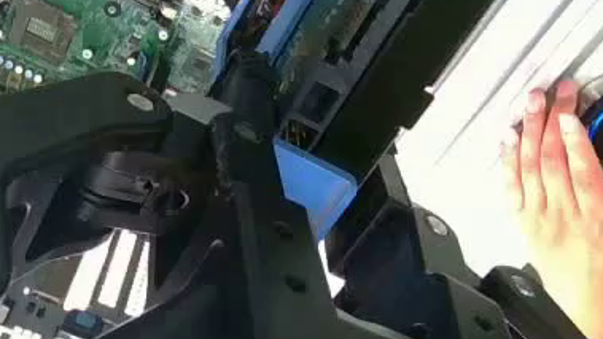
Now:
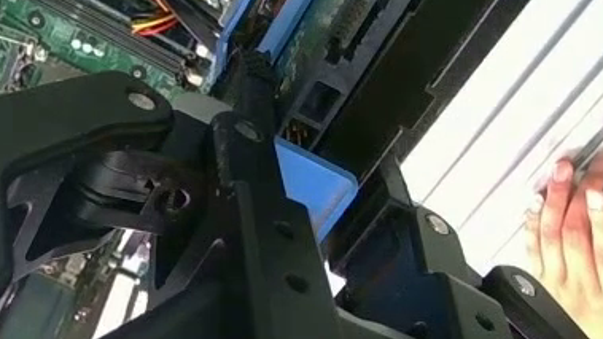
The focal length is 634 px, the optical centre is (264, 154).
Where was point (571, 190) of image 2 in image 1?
[545, 119]
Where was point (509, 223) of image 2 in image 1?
[486, 157]
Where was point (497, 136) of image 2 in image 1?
[473, 67]
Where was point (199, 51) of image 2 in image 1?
out of view
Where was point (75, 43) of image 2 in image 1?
out of view
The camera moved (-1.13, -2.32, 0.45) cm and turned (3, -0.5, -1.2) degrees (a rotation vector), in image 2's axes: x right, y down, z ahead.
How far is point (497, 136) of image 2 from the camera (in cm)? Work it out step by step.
Same point in image 1: (473, 67)
Lens distortion: small
Corrected for the turn = (473, 67) rotated by (-3, 0.5, 1.2) degrees = (479, 105)
Disparity in y = 105 - 136 = -31 px
Pixels from centre = 105 - 154 = -49 px
Depth = (focal length · move down - pixels from centre · move ahead) / disparity = (634 · (-2.32) - (-49) · 0.45) / (-31) = (-1470.88 - (-22.05)) / (-31) = -1448.83 / (-31) = 46.7 cm
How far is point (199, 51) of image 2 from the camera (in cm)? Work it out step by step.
Same point in image 1: out of view, so can't triangulate
Estimated depth ≈ 40.3 cm
